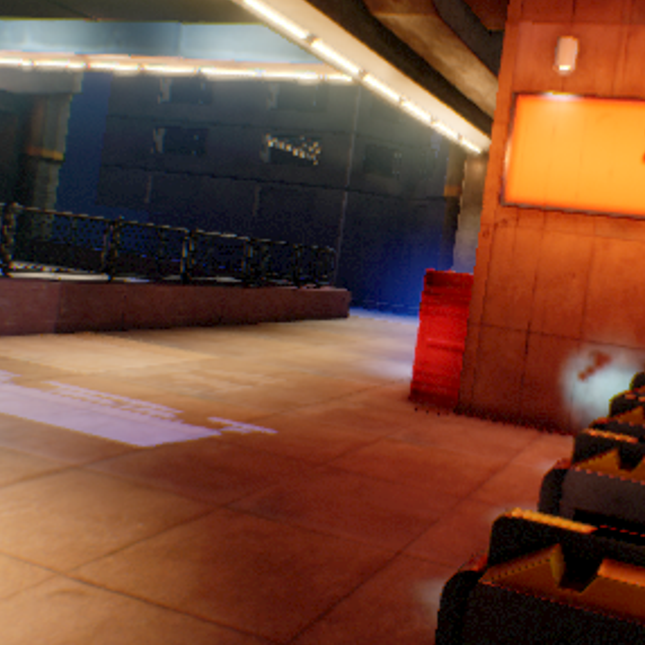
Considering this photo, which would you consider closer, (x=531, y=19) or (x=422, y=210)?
(x=531, y=19)

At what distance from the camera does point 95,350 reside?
1292 cm

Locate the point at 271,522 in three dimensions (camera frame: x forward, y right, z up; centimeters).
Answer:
(582, -31, -150)

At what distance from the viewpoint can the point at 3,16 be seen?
23.0m

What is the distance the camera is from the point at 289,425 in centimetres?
893

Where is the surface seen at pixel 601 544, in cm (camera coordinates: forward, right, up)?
(243, 98, -78)

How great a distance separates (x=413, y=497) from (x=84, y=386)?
16.9 ft

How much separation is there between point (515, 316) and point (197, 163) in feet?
119

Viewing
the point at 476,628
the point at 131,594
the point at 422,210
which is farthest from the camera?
the point at 422,210

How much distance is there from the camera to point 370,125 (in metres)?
39.0

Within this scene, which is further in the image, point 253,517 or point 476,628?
point 253,517

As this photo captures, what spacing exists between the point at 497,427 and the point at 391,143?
105 ft

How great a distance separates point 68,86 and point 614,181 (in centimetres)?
3014

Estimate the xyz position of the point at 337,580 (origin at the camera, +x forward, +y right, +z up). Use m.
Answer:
(4.87, 0.15, -1.65)

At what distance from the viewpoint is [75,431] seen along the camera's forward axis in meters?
7.95

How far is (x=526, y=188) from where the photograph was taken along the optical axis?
32.2 feet

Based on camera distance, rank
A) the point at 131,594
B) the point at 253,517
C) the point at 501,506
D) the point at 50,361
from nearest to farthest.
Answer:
the point at 131,594
the point at 253,517
the point at 501,506
the point at 50,361

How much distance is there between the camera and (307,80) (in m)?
24.1

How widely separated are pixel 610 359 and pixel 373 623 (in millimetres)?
6458

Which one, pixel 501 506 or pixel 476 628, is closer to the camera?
pixel 476 628

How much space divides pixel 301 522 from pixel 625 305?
5.82 meters

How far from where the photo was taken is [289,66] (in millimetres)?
22699

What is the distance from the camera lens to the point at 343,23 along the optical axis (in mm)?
13121
